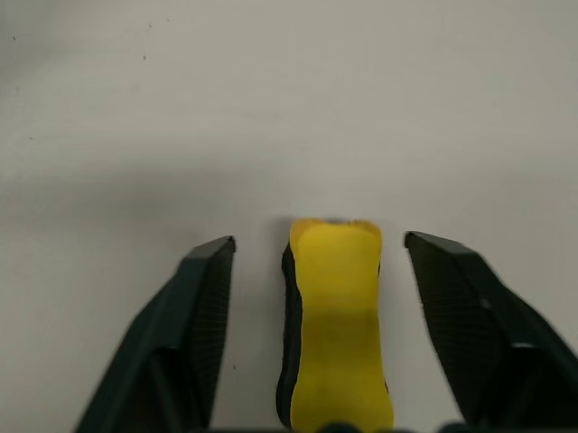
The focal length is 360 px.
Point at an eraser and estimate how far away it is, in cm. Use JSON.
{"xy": [334, 316], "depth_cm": 12.1}
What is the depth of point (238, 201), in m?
0.16
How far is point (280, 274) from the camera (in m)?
0.15
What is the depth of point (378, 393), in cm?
11.3
